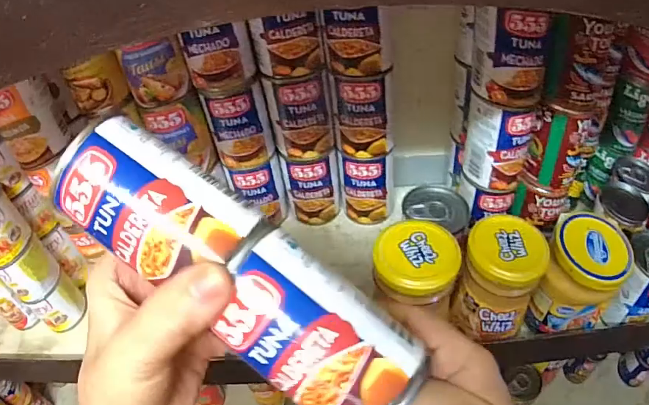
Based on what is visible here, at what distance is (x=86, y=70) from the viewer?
319 millimetres

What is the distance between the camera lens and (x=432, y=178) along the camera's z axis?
0.469 metres

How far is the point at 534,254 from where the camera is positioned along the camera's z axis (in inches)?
11.23

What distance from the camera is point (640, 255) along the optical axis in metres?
0.305

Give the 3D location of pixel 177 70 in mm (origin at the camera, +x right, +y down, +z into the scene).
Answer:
(-114, -110, 340)

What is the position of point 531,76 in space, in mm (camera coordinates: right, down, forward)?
(144, -92, 283)

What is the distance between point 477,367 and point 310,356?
0.081 metres

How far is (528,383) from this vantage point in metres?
0.474

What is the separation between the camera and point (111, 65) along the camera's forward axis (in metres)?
0.324

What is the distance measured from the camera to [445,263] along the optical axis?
0.289 metres

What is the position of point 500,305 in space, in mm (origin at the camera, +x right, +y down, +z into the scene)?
(128, 69, 301)

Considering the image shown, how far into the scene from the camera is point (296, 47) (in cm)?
32.3

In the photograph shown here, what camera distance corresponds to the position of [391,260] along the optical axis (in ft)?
0.961
